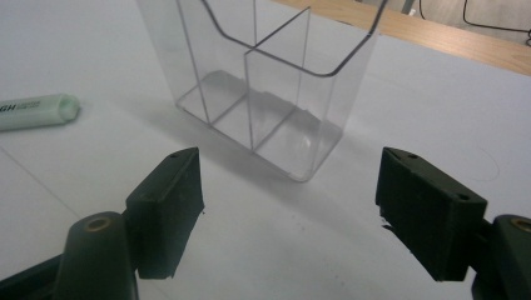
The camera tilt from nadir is 37°.
